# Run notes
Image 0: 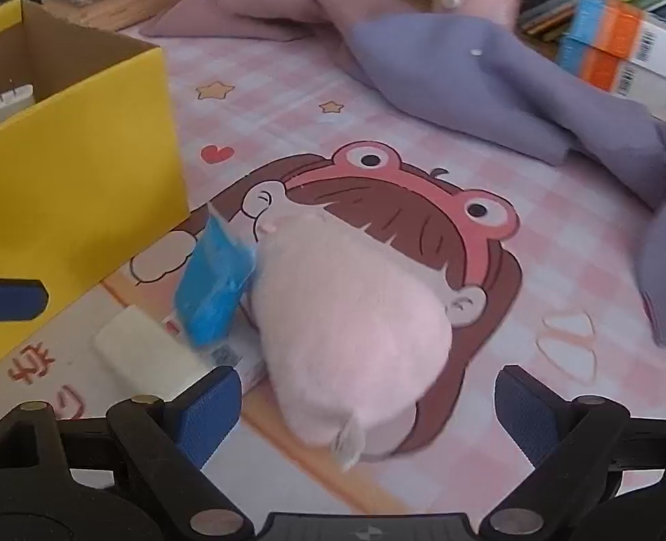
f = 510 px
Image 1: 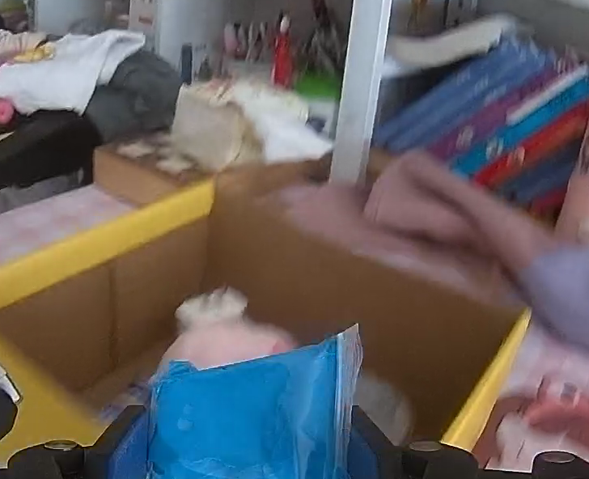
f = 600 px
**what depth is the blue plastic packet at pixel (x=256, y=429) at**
Approximately 5.2 inches

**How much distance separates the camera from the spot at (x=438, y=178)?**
Approximately 24.0 inches

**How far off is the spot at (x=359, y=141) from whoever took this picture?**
Approximately 28.0 inches

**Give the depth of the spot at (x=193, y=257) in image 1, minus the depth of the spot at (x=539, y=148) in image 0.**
2.8 inches

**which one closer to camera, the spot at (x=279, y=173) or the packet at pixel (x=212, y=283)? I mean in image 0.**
The packet at pixel (x=212, y=283)

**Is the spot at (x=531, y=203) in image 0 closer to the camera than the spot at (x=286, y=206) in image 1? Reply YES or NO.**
YES

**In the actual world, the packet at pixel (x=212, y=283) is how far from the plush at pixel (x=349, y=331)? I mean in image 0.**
Approximately 2.8 inches

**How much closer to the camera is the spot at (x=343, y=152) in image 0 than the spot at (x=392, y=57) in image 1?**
12.4 inches

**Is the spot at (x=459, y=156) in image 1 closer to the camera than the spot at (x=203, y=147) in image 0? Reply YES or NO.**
NO

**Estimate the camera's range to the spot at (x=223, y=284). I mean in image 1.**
Approximately 17.4 inches

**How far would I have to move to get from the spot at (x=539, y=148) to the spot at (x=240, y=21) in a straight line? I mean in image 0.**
Approximately 13.2 inches

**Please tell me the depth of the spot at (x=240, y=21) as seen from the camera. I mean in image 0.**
Approximately 19.3 inches

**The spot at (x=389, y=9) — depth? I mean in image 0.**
Approximately 16.0 inches

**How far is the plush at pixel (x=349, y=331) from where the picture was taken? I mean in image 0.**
Approximately 7.2 inches

